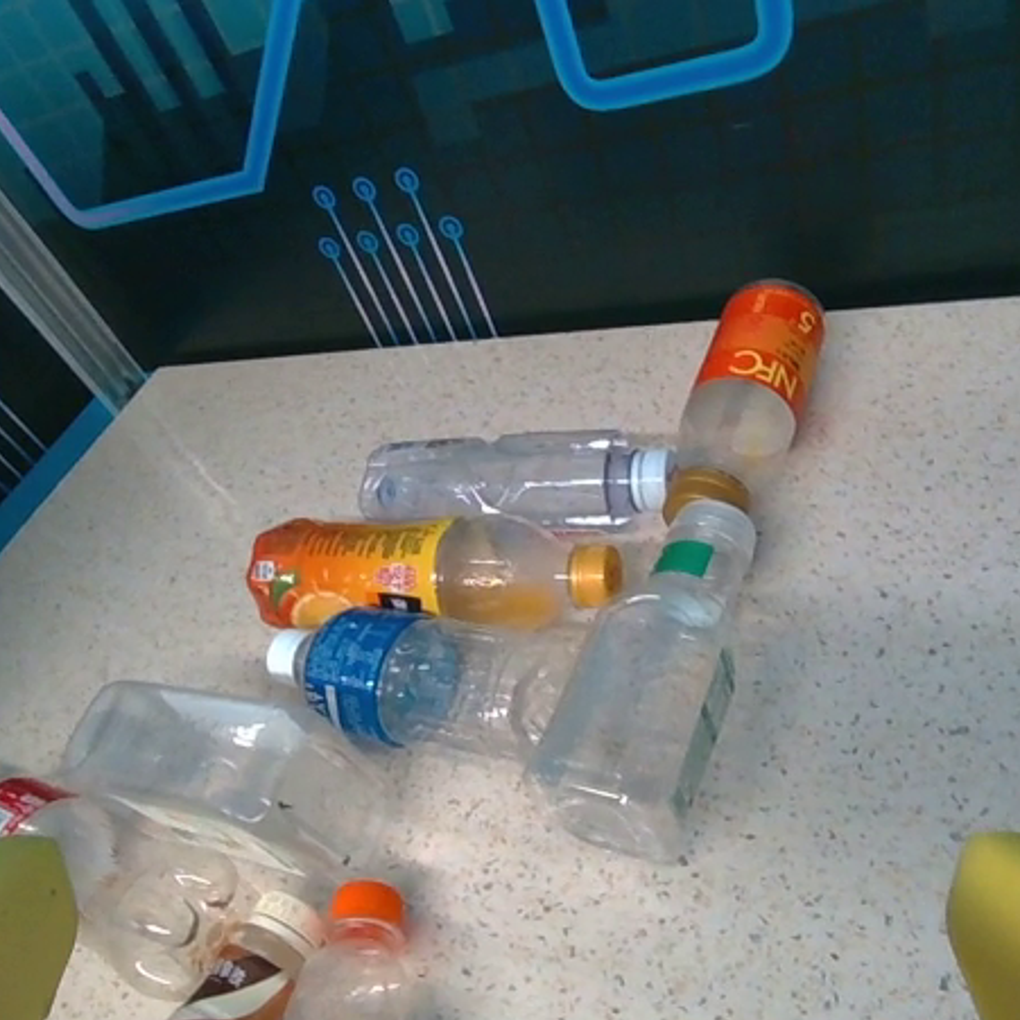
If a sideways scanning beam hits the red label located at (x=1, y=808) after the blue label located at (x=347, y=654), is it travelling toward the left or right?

left

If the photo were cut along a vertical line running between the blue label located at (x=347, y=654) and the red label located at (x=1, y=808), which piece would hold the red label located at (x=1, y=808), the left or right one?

left

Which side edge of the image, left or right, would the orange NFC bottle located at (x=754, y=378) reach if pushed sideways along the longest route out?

left

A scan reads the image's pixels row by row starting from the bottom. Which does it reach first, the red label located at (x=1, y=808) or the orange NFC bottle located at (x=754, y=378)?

the red label

